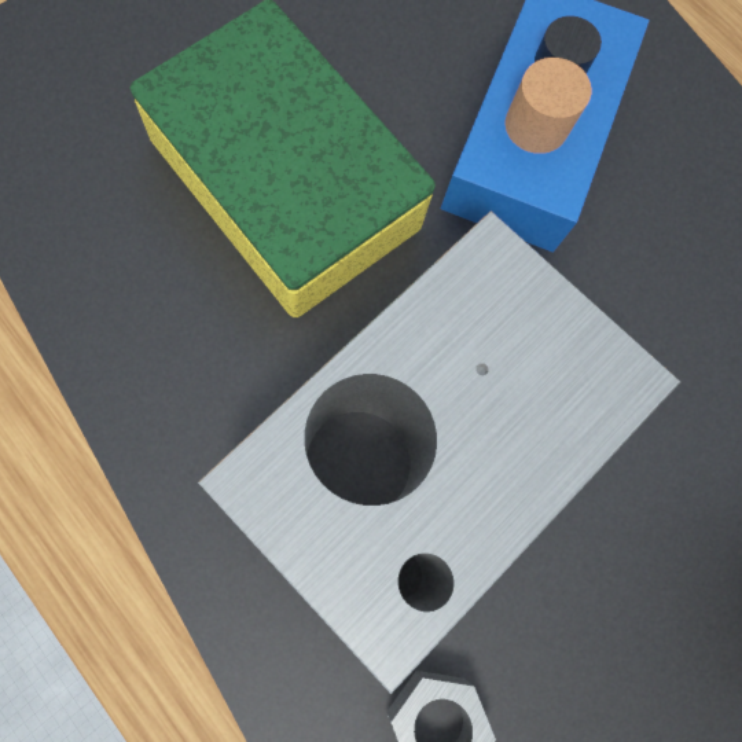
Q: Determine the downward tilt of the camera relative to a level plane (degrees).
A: 75
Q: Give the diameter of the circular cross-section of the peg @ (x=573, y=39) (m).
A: 0.02
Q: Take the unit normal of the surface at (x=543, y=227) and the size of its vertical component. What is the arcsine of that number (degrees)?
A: 0
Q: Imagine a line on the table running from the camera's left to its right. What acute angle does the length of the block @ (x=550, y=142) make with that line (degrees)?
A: 68
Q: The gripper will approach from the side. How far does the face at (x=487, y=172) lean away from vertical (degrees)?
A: 90
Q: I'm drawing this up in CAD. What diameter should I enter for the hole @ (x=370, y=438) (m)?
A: 0.04
